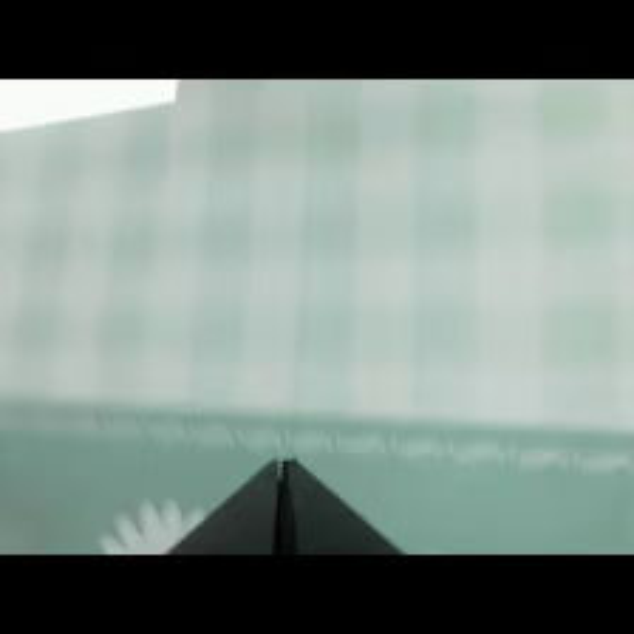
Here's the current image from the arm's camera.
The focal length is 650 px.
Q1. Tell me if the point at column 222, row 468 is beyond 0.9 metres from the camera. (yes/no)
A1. no

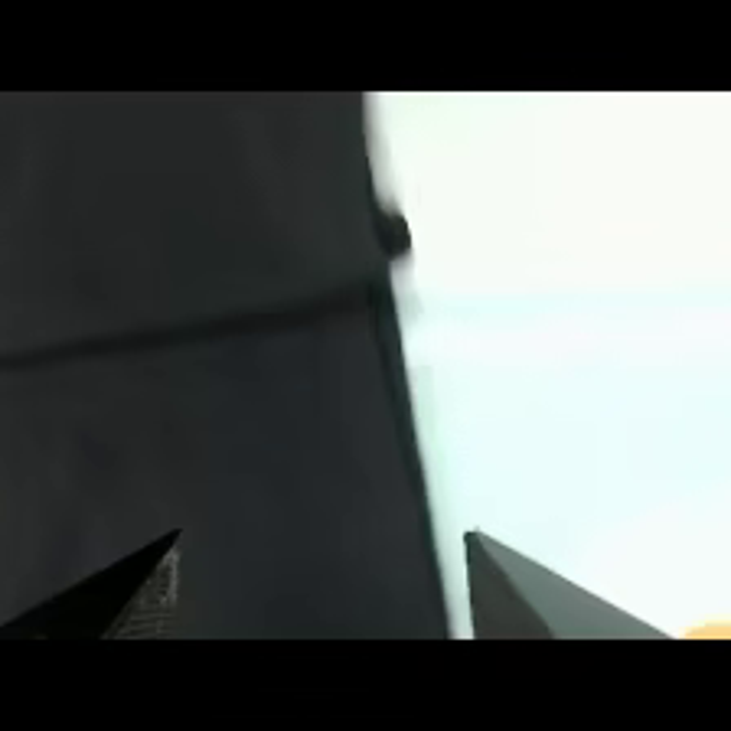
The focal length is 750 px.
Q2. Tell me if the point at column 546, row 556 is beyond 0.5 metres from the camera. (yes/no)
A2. no

